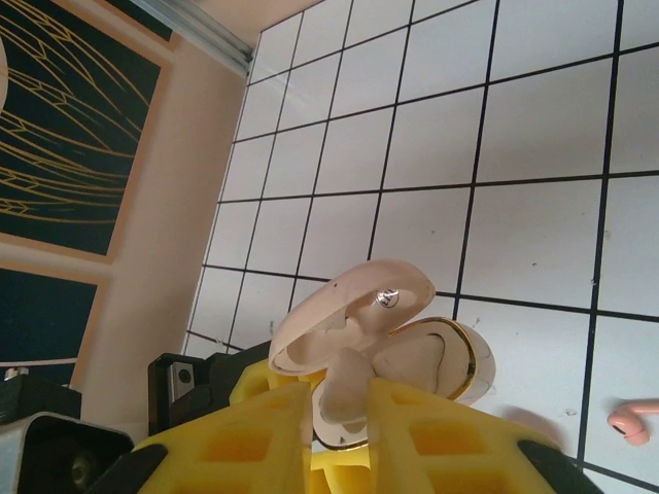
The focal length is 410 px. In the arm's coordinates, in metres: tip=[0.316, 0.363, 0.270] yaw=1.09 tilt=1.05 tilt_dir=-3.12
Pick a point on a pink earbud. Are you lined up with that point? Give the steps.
Pink earbud: at (630, 420)
Going straight down, the gripper lands at: (365, 402)
Gap right in the picture ≈ 0.027 m
Gap up in the picture ≈ -0.007 m
Picture right, in the arm's axes = (cos(yaw), sin(yaw)) = (cos(1.09), sin(1.09)) = (0.462, 0.887)
Picture up, in the arm's axes = (-sin(yaw), cos(yaw)) = (-0.887, 0.462)
Move = gap right × picture right + gap up × picture up = 0.027 × (0.462, 0.887) + (-0.007) × (-0.887, 0.462) = (0.019, 0.021) m
New position = tip + move = (0.316, 0.363) + (0.019, 0.021) = (0.335, 0.384) m
Length of the move = √(0.019² + 0.021²) = 0.028 m
Lined up (within 0.02 m)? 0.028 ≥ 0.02, so no
